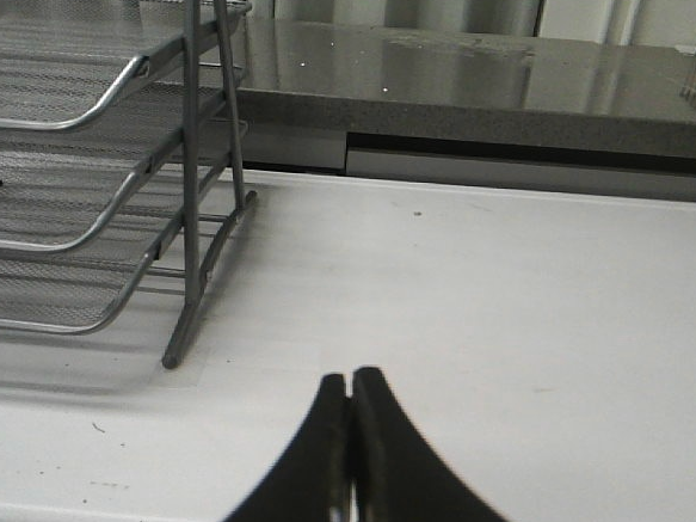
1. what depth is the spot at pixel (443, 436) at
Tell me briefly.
The distance between the lens and the spot at pixel (443, 436) is 0.35 m.
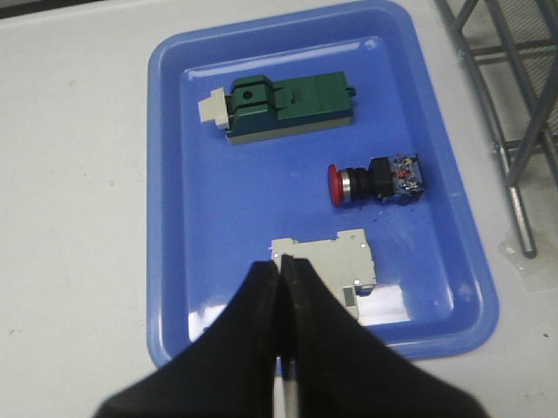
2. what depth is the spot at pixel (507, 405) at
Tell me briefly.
The distance between the lens and the spot at pixel (507, 405) is 0.31 m.
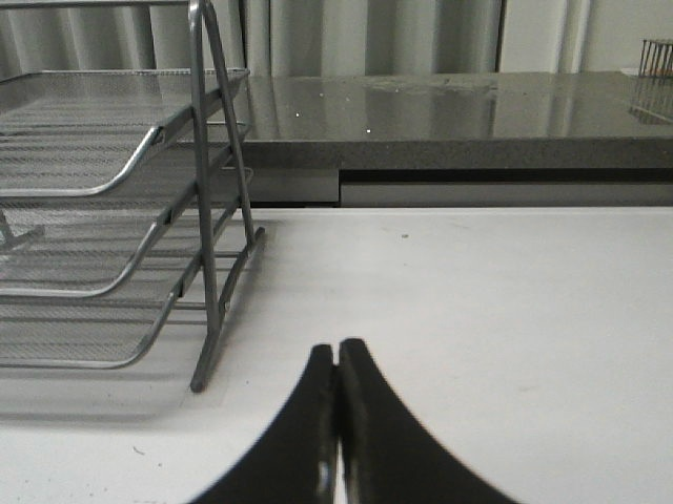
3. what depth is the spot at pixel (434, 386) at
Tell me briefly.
The distance between the lens and the spot at pixel (434, 386) is 0.39 m.
